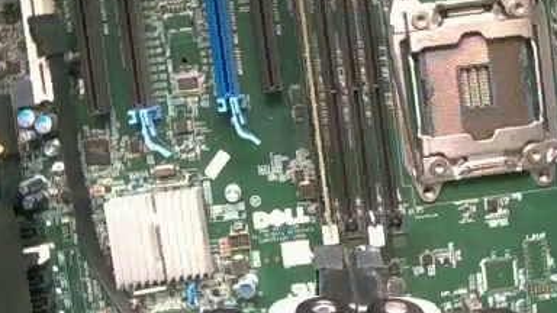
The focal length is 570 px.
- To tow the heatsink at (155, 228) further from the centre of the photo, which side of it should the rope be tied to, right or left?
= left
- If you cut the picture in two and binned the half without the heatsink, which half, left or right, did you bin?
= right
